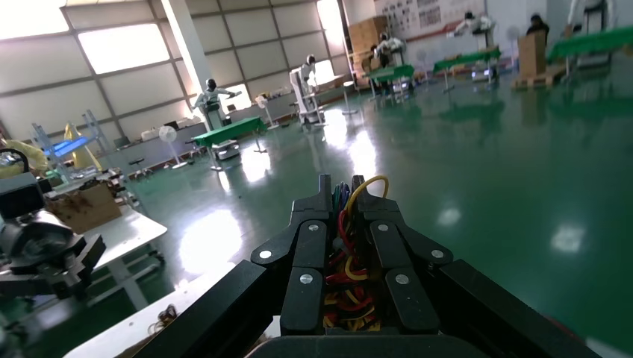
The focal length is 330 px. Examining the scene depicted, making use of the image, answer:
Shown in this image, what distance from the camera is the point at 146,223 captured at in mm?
2137

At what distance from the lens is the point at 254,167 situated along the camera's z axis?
5213mm

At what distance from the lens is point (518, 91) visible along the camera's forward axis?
5588 mm

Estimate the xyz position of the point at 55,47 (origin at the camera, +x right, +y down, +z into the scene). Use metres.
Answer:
(-4.774, -2.435, 5.831)

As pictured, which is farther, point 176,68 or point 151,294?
point 176,68

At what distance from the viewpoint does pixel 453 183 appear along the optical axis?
3.072 meters

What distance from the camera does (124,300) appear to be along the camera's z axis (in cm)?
258.4

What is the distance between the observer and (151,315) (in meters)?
1.070

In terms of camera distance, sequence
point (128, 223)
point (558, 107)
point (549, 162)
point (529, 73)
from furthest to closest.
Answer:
point (529, 73) → point (558, 107) → point (549, 162) → point (128, 223)

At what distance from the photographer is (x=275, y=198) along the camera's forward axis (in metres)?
3.802

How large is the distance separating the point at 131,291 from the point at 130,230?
0.377m

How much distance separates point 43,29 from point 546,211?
785.1 cm

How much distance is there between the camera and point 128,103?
22.174 ft

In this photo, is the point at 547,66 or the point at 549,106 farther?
the point at 547,66

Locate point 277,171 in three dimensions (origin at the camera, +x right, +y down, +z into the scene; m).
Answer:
(-0.609, -0.144, 4.697)

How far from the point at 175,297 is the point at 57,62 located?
6.874 meters

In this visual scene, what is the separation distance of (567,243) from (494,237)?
1.321ft

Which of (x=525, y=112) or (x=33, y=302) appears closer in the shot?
(x=33, y=302)

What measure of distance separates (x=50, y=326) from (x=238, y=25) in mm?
7150

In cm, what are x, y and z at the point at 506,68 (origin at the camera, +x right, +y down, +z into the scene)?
(407.8, -246.8, 705.1)

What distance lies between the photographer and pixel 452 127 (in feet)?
15.127

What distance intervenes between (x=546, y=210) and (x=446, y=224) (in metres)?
0.696

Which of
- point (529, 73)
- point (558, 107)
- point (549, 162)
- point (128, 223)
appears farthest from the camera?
point (529, 73)
